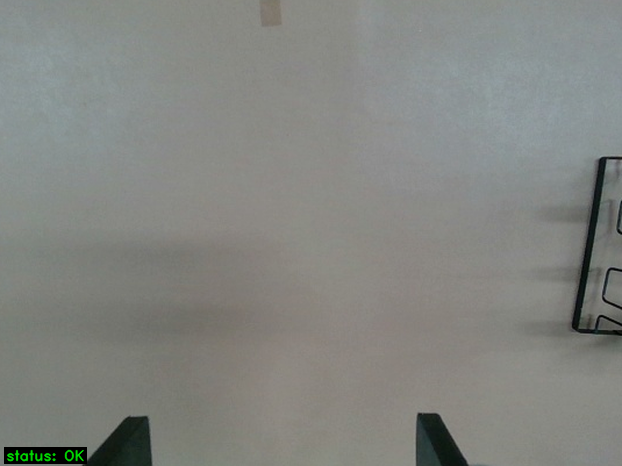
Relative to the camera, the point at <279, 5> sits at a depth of 21.1 inches.
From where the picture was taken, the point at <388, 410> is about 24.2 inches away.
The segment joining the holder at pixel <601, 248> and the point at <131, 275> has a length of 24.1 inches.
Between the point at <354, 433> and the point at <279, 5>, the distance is 22.2 inches.
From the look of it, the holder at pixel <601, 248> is 22.4 inches from the camera.
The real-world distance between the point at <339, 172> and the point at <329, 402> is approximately 12.4 inches.
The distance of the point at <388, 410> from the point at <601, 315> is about 12.1 inches.
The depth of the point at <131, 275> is 23.5 inches.
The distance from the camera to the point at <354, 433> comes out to 24.5 inches.
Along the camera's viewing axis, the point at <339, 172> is 22.3 inches out.
